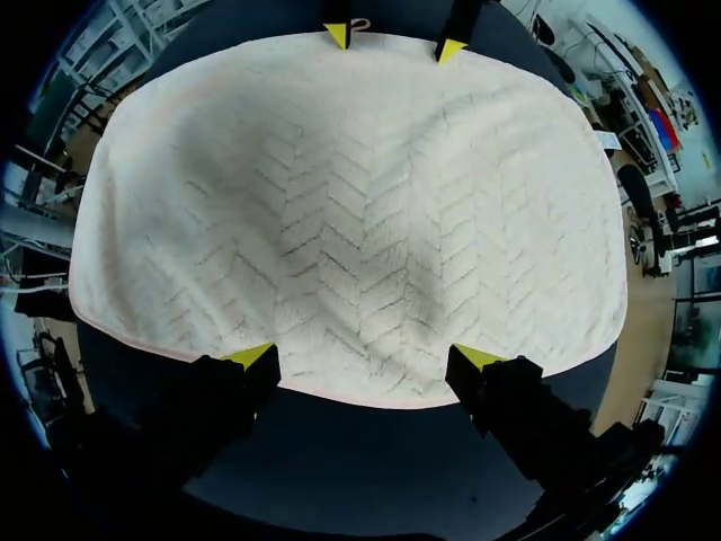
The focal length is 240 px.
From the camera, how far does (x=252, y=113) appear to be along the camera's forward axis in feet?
0.485

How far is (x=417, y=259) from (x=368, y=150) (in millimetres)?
79

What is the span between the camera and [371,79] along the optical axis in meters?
0.157

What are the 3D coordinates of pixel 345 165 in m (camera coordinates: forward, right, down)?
(0.143, -0.014, -0.067)

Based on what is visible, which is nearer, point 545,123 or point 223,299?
point 223,299

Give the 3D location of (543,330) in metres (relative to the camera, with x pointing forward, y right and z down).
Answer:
(0.138, 0.134, 0.047)

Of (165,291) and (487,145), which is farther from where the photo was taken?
(487,145)

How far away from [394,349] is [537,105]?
0.955 ft

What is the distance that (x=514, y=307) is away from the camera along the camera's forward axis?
138 millimetres

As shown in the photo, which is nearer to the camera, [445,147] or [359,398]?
[359,398]

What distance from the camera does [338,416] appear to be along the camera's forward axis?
0.129 meters

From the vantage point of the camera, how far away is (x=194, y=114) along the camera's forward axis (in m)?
0.147

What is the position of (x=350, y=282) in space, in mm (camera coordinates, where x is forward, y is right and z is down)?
(133, -9, 8)

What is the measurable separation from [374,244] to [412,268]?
2.6 cm

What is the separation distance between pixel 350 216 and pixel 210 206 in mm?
99

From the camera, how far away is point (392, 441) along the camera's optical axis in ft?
0.424

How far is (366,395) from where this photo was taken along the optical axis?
0.410 ft

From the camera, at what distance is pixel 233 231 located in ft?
0.434

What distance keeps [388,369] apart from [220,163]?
182 mm

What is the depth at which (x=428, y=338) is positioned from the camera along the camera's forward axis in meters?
0.132

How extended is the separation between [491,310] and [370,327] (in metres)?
0.079
